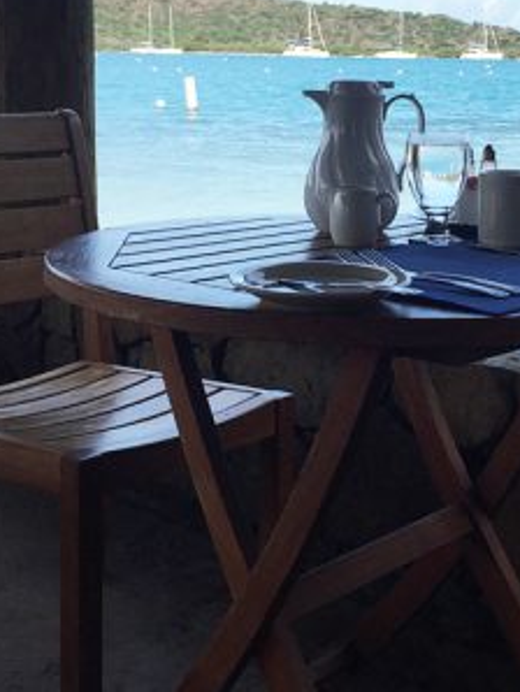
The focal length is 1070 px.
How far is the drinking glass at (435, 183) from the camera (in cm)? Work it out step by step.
Edges: (440, 134), (440, 233)
Real size ≈ 15.3 cm
Apparent size = 233 - 134 = 99 px
Distance from the camera = focal length × real size / apparent size = 1070 × 15.3 / 99 = 165.4 cm
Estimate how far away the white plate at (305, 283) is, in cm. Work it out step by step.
Edges: (229, 280), (401, 280)
Real size ≈ 18.8 cm
Apparent size = 401 - 229 = 172 px
Distance from the camera = focal length × real size / apparent size = 1070 × 18.8 / 172 = 117.0 cm
